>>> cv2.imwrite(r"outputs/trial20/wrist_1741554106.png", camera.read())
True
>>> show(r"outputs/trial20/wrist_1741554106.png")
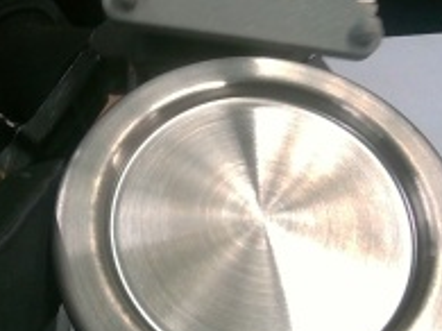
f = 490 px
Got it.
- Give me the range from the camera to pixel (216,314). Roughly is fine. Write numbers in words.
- Seven centimetres
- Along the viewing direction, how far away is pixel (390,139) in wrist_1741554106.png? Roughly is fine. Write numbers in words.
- Nine centimetres
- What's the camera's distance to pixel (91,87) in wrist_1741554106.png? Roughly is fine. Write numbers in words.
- Fifteen centimetres
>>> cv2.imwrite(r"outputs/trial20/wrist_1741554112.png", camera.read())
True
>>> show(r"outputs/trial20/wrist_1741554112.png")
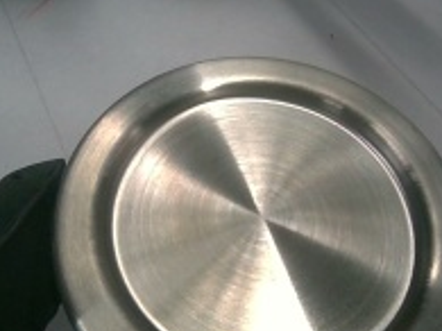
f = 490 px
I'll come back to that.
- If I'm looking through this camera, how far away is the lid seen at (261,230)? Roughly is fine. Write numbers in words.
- Eight centimetres
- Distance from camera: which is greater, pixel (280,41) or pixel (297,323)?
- Pixel (280,41)
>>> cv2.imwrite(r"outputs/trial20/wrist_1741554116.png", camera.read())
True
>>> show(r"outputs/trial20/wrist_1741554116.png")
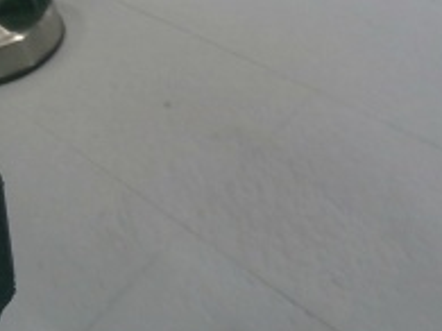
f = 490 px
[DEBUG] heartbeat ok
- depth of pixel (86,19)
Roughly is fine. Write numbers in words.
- Twenty-eight centimetres
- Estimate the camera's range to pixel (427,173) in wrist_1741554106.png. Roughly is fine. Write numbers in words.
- Nine centimetres
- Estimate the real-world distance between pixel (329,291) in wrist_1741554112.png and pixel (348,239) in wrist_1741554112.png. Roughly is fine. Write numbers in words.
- One centimetre
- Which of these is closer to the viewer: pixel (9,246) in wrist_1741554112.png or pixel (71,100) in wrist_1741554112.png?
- Pixel (9,246) in wrist_1741554112.png
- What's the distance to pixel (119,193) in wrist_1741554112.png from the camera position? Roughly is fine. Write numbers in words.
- Eight centimetres
